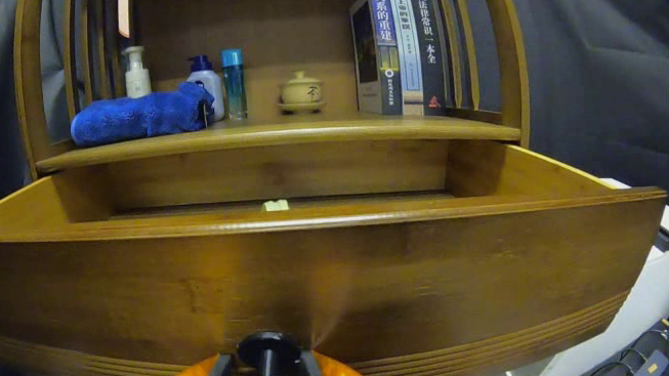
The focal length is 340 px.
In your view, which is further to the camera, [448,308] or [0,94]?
[0,94]

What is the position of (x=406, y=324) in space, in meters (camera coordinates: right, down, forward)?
(0.036, 0.071, 0.142)

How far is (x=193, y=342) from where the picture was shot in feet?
0.425

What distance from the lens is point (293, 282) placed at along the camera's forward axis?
0.417ft

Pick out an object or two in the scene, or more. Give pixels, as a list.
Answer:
- drawer knob (266, 369)

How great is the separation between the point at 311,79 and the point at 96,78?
1.182ft

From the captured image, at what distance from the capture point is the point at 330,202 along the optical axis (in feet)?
1.479

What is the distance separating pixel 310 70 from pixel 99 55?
391 millimetres

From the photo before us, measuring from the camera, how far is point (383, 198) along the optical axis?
1.543 feet

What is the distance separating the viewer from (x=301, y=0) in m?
0.580

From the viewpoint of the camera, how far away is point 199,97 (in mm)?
379

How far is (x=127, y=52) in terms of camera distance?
473 millimetres

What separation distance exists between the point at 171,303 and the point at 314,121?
316 millimetres

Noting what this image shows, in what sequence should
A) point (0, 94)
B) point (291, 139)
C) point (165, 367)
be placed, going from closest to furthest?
1. point (165, 367)
2. point (291, 139)
3. point (0, 94)

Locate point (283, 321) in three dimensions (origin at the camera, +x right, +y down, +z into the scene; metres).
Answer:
(-0.020, 0.065, 0.132)

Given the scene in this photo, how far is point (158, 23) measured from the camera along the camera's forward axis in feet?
1.780

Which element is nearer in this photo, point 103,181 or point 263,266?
point 263,266

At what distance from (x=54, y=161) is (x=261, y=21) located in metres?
0.493
